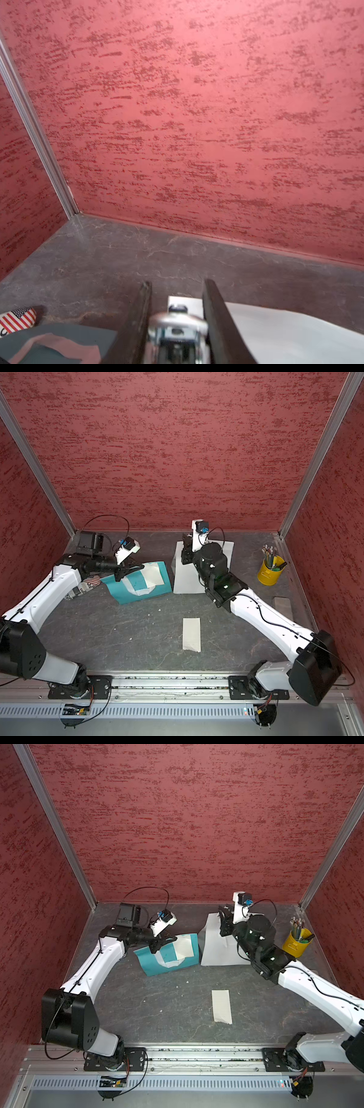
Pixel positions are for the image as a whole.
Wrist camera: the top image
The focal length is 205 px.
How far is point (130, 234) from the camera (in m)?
0.655
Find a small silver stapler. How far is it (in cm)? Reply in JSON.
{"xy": [176, 328], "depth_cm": 6.9}
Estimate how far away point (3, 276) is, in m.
0.626
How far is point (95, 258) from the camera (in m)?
0.596
